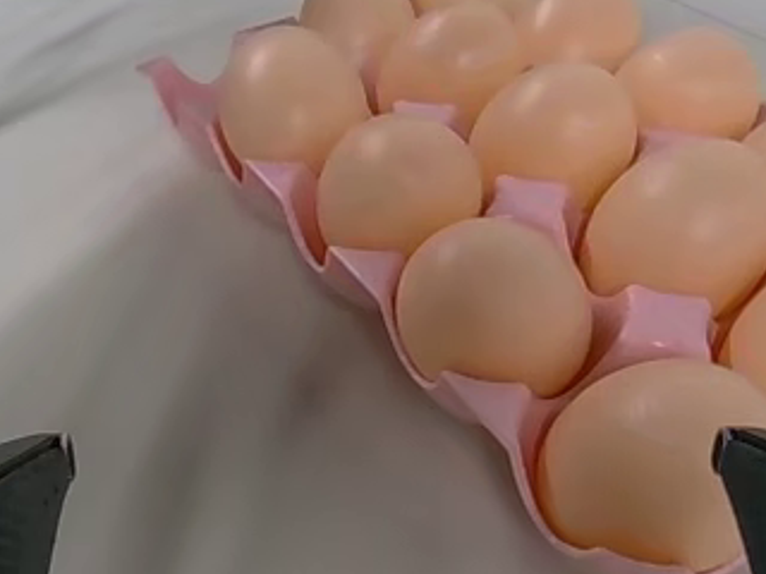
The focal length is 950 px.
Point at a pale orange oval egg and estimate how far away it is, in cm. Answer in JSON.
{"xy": [628, 484], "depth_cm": 16.1}
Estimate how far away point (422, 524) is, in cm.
20.5
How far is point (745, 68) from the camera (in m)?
0.250
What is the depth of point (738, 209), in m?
0.198
